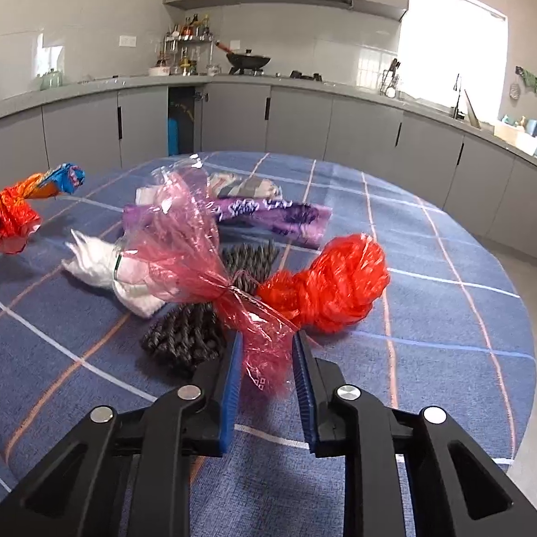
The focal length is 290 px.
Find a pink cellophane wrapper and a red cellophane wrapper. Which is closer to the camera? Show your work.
Pink cellophane wrapper: pixel (174, 236), depth ≈ 12.4 cm
Red cellophane wrapper: pixel (330, 295), depth ≈ 17.0 cm
Depths: 12.4 < 17.0
Closer: pink cellophane wrapper
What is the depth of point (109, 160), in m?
1.07
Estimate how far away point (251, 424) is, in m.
0.13
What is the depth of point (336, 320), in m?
0.17
